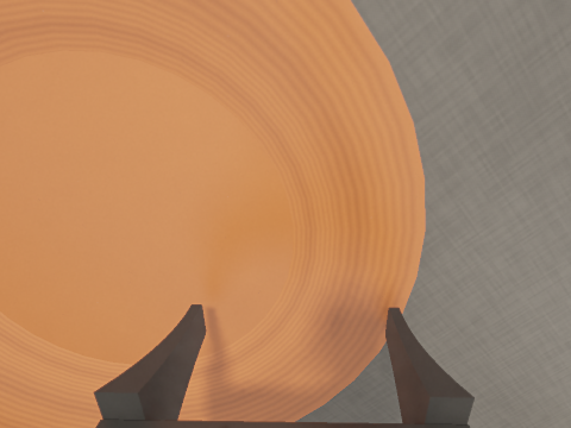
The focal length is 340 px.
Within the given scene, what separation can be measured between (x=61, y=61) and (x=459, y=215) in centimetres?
16.5

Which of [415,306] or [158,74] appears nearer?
[158,74]

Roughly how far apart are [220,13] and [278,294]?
0.11 metres

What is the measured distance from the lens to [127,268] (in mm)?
155

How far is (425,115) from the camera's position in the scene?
0.13 m

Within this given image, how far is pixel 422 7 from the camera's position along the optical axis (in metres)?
0.11

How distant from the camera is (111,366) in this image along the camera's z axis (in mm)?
178

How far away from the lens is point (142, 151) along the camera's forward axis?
134mm

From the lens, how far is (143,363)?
0.367 feet

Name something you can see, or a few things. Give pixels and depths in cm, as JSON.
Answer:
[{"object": "plate", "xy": [164, 202], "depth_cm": 14.2}]

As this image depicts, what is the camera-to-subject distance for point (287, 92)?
0.12m

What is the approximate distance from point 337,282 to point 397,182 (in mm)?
52

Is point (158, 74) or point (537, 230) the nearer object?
point (158, 74)

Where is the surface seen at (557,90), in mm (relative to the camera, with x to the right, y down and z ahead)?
(106, -48, 122)

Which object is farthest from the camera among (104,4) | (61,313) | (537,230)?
(61,313)

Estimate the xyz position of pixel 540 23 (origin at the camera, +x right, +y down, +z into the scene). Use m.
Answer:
(0.092, -0.069, 0.114)

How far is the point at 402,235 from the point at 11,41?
0.15 m

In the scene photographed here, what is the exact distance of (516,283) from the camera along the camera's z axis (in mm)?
158
